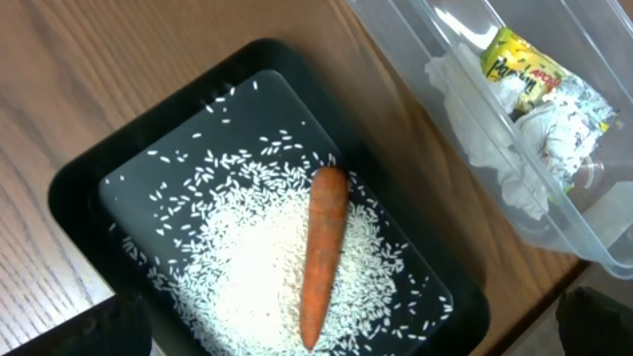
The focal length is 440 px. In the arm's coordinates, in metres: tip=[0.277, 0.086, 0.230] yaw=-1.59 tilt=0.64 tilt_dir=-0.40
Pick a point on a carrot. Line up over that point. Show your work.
Carrot: pixel (329, 191)
Where the gripper would land: (265, 244)
Gap right in the picture ≈ 0.042 m
Gap up in the picture ≈ 0.039 m
Picture right, in the arm's axes = (cos(yaw), sin(yaw)) = (cos(-1.59), sin(-1.59)) = (-0.019, -1.000)
Picture up, in the arm's axes = (-sin(yaw), cos(yaw)) = (1.000, -0.019)
Move = gap right * picture right + gap up * picture up = 0.042 * (-0.019, -1.000) + 0.039 * (1.000, -0.019) = (0.038, -0.043) m
Target = tip + move = (0.277, 0.086) + (0.038, -0.043) = (0.315, 0.043) m
Length of the move = sqrt(0.038^2 + (-0.043)^2) = 0.057 m
Lined up before moving (within 0.02 m)? 0.057 >= 0.02, so no
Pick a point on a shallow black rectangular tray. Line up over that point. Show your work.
Shallow black rectangular tray: pixel (83, 216)
Where the gripper would land: (265, 244)
Gap right in the picture ≈ -0.121 m
Gap up in the picture ≈ 0.019 m
Picture right, in the arm's axes = (cos(yaw), sin(yaw)) = (cos(-1.59), sin(-1.59)) = (-0.019, -1.000)
Picture up, in the arm's axes = (-sin(yaw), cos(yaw)) = (1.000, -0.019)
Move = gap right * picture right + gap up * picture up = -0.121 * (-0.019, -1.000) + 0.019 * (1.000, -0.019) = (0.021, 0.121) m
Target = tip + move = (0.277, 0.086) + (0.021, 0.121) = (0.298, 0.207) m
Length of the move = sqrt(0.021^2 + 0.121^2) = 0.123 m
Lined up before moving (within 0.02 m)? 0.123 >= 0.02, so no
